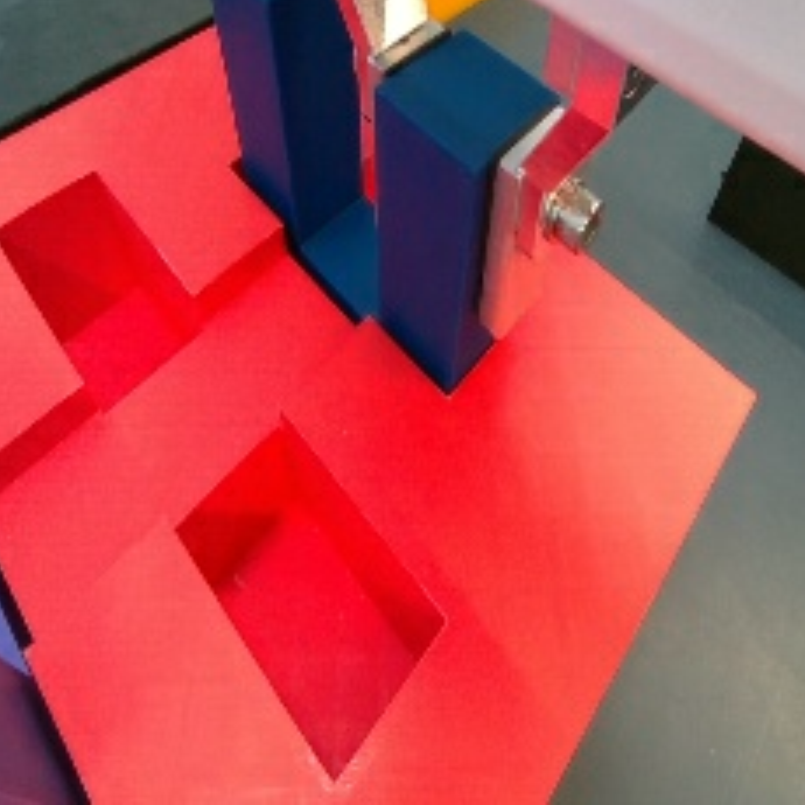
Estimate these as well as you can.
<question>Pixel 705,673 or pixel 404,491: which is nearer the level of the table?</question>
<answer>pixel 705,673</answer>
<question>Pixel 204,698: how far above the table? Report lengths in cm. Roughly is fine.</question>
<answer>5 cm</answer>
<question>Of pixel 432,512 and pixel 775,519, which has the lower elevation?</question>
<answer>pixel 775,519</answer>
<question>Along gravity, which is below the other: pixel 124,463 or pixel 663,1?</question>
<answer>pixel 124,463</answer>
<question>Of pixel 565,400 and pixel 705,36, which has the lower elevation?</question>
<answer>pixel 565,400</answer>
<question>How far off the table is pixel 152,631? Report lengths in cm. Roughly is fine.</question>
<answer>5 cm</answer>
